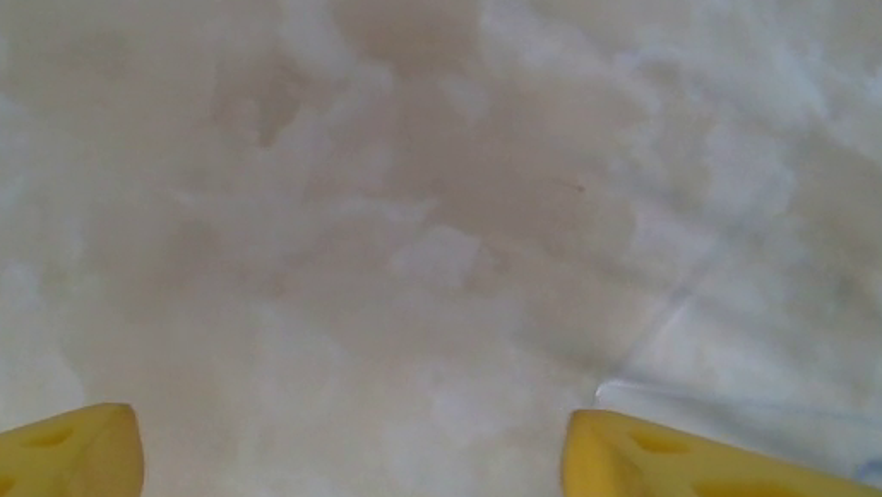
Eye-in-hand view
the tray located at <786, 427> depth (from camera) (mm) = 164
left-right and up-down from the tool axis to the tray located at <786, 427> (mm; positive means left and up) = -107, -51
